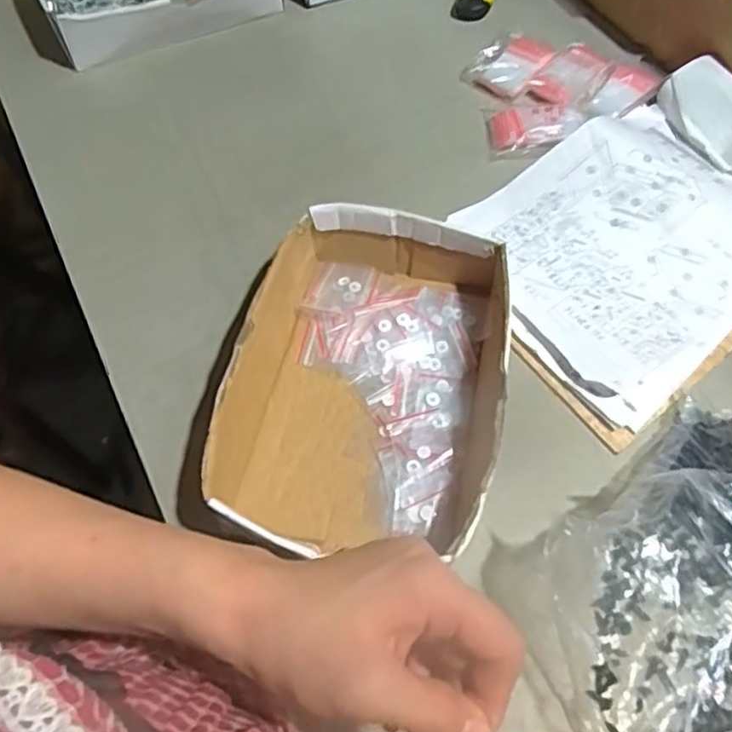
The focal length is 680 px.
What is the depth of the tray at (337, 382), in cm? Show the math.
Endpoints: (337, 202), (337, 553)
True span ≈ 25.0 cm
Span in pixels = 553 − 202 = 351 px
Distance from the camera = focal length × true span ÷ span in pixels = 680 × 25.0 ÷ 351 = 48.4 cm
